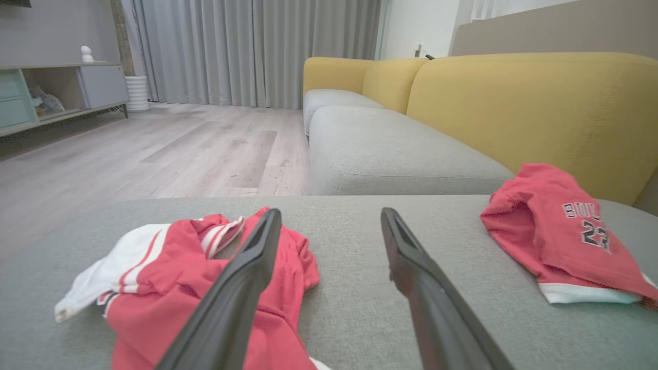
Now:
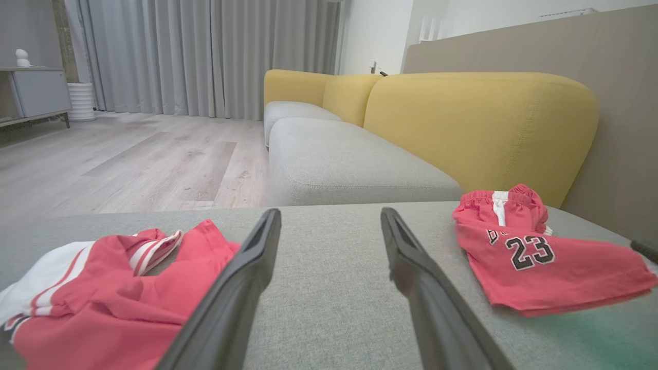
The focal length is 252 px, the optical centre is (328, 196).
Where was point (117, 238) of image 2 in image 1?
[190, 222]
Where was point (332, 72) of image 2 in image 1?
[372, 57]
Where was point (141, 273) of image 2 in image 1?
[210, 256]
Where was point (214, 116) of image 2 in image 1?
[255, 105]
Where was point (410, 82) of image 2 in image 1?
[460, 65]
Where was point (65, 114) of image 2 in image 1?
[123, 105]
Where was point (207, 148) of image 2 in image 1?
[250, 137]
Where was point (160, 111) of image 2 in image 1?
[206, 101]
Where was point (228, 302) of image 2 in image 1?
on the gripper
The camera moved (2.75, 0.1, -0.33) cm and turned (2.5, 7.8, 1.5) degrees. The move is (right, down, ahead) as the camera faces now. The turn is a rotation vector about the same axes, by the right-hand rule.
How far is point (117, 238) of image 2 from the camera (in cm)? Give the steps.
Match in image 1: (190, 222)
Lens distortion: too large to triangulate
Estimated depth ≈ 22.7 cm
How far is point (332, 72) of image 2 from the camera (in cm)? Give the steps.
Match in image 1: (372, 57)
Lens distortion: small
Corrected for the turn = (372, 57) rotated by (-2.5, -7.8, -1.5) degrees = (333, 72)
Shift in x = 333 - 332 = 1 px, too small to triangulate
Estimated depth ≈ 332.2 cm
